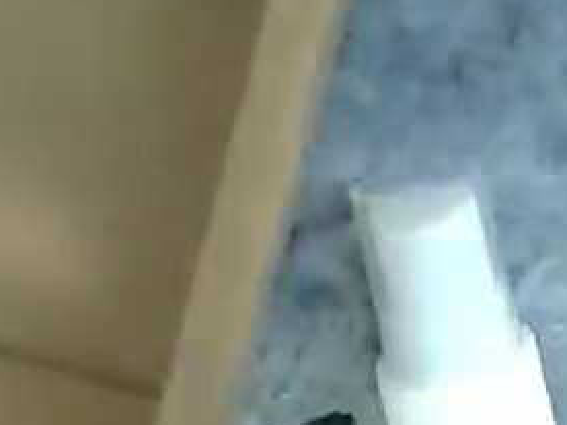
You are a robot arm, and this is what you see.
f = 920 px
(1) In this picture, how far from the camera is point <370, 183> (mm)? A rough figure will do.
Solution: around 126 mm
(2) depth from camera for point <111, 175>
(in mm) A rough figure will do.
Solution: around 131 mm
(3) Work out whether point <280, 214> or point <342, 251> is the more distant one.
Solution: point <342, 251>
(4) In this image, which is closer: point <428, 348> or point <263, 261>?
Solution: point <263, 261>
